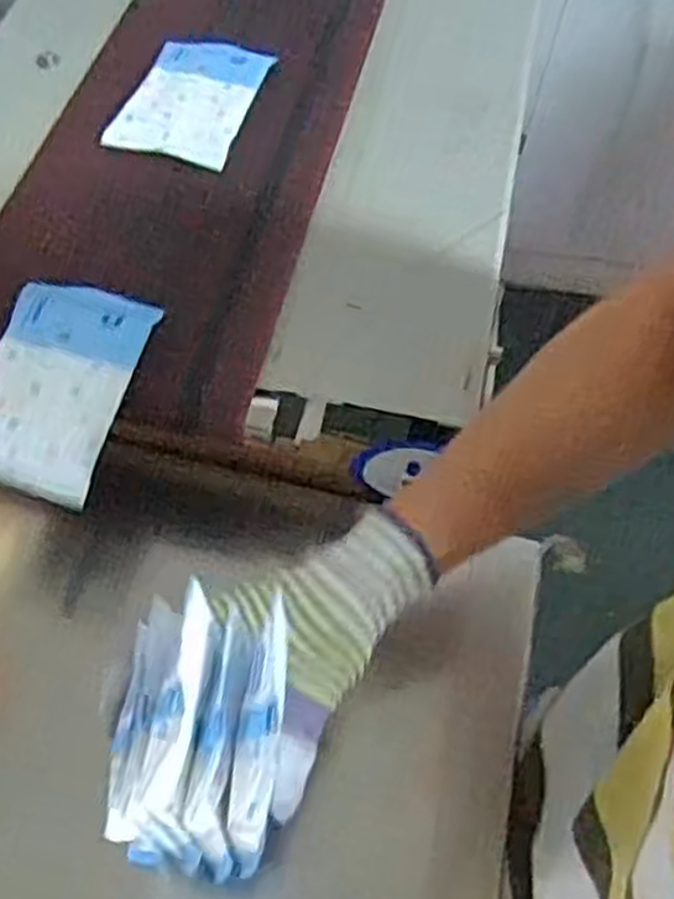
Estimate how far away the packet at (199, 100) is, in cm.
65.3
